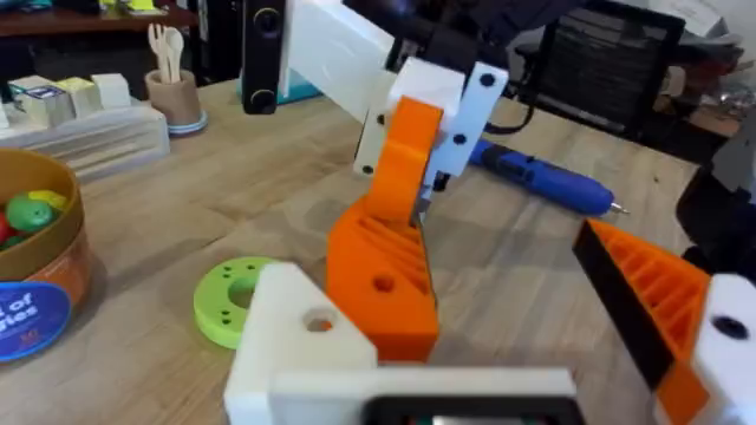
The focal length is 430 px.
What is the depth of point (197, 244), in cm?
40.9
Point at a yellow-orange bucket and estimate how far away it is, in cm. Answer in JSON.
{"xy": [28, 294], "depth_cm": 26.1}
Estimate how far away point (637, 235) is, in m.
0.555
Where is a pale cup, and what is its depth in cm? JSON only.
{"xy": [177, 100], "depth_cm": 54.6}
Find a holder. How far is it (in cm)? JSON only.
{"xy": [213, 305], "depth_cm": 33.2}
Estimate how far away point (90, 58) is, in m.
2.786
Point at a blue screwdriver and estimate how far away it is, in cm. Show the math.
Location: (543, 183)
Endpoints: (541, 196), (553, 165)
Apparent size = sqrt((553 - 541)^2 + (196 - 165)^2) = 33 px
Actual size ≈ 4.4 cm
Depth = focal length * actual size / apparent size = 430 * 4.4 / 33 = 57.3 cm
